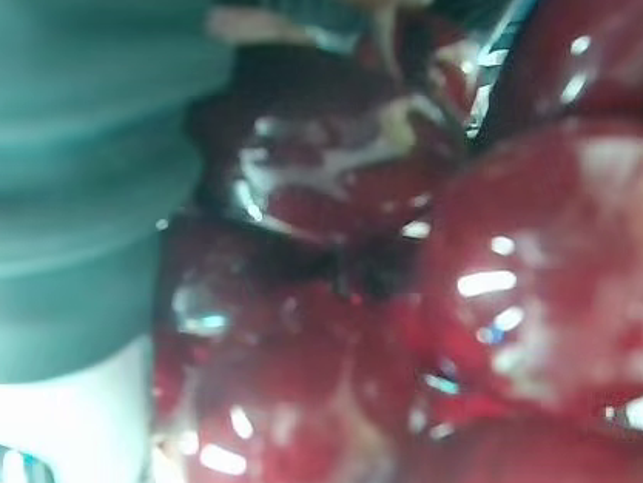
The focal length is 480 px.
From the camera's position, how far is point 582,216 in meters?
0.074

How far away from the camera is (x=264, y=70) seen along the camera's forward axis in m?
0.090

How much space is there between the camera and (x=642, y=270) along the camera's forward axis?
2.87 inches

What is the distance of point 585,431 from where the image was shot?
0.251 feet

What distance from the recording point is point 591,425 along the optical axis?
0.254 feet

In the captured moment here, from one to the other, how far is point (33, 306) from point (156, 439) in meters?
0.040

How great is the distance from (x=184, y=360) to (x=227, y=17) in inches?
2.47

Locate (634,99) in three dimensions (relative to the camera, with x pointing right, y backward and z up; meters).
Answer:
(0.048, -0.084, 0.021)

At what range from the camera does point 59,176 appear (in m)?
0.072

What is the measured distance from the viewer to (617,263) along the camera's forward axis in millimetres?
73

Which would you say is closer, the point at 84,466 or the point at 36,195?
the point at 36,195

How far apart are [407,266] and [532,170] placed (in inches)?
0.96

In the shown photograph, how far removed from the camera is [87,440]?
95 millimetres

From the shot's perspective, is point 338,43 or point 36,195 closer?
point 36,195

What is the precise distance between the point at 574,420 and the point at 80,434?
0.300ft

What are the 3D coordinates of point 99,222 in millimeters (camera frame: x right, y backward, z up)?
(-36, -75, 3)

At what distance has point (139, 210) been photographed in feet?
0.259

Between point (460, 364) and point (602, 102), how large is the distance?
4.7cm

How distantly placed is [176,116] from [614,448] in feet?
0.280

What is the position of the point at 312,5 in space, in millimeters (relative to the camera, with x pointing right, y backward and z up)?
(-2, -97, 44)

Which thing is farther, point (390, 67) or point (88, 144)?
point (390, 67)
